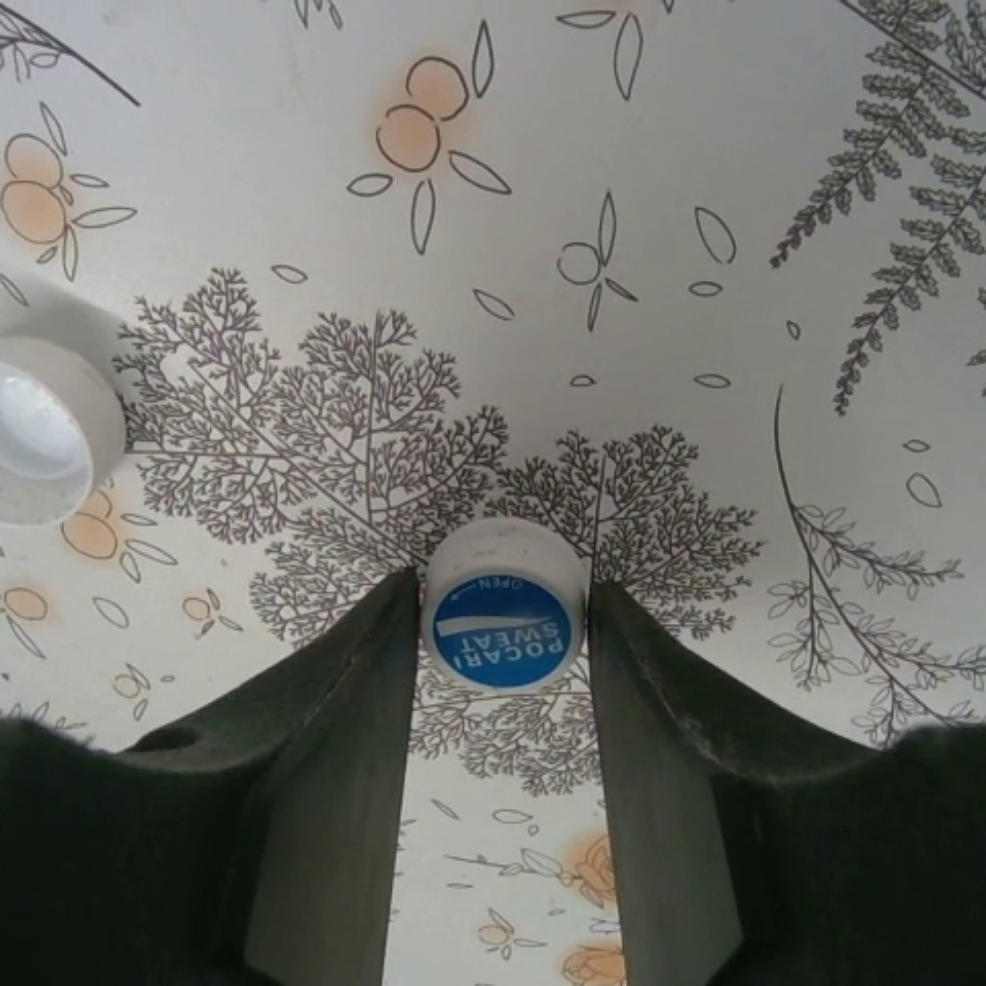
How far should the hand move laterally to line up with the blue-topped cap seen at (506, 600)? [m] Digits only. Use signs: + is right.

0.001

